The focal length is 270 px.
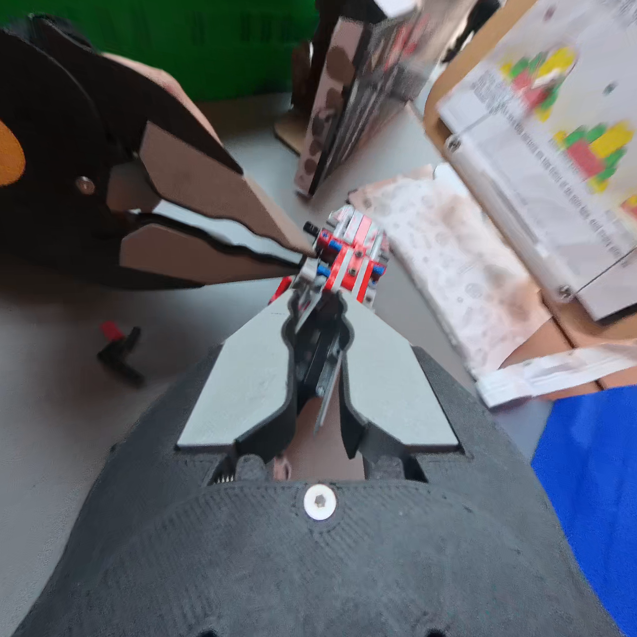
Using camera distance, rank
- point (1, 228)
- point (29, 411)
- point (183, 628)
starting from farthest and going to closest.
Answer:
point (29, 411) → point (1, 228) → point (183, 628)

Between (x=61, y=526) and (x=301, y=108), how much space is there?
17.17 inches

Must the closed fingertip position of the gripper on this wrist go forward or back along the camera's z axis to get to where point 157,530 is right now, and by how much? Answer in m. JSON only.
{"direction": "back", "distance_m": 0.107}

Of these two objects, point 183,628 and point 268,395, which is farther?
point 268,395

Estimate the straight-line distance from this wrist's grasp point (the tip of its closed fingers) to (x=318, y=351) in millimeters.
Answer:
39

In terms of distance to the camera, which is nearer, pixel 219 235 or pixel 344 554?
pixel 344 554

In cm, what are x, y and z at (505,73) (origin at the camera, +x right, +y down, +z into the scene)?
(18.6, -24.3, 26.5)

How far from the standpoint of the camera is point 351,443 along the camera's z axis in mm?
76

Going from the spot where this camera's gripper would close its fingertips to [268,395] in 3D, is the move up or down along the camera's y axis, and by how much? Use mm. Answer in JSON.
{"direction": "down", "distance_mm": 36}

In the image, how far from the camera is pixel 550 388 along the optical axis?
0.308m

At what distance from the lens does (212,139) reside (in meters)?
0.117

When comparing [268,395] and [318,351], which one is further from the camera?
[318,351]

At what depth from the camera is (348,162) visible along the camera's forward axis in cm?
33.5

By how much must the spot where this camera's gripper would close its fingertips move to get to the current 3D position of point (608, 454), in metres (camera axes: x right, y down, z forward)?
(0.245, 0.129, 0.072)

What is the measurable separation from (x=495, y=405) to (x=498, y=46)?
0.363m

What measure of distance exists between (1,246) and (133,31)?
0.211 metres

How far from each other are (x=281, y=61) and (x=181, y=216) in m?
0.221

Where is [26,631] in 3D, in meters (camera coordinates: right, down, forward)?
(-0.042, 0.045, 0.039)

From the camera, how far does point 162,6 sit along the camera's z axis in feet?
0.652

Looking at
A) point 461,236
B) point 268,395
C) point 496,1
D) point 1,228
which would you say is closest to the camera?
point 268,395

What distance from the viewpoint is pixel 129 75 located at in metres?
0.098

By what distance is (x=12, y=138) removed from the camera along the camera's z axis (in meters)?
0.093

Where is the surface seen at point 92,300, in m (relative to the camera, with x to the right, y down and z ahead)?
(-0.161, -0.013, 0.190)

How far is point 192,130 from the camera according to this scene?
11.3 centimetres

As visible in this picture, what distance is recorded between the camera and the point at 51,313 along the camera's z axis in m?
0.180

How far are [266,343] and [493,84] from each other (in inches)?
14.18

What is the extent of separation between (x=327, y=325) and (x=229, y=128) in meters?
0.256
